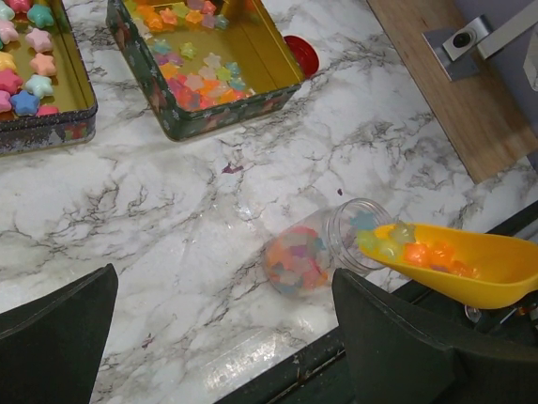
Sideways move to line up with the jar, please. (Unit: millimetres)
62 mm right
depth of the yellow scoop
(Unit: millimetres)
267 mm
What's the left-right separation from the fingertips to the yellow scoop, in millimetres?
201 mm right
Determine the axial distance between the fingertips and the jar. (Unit: millimetres)
116 mm
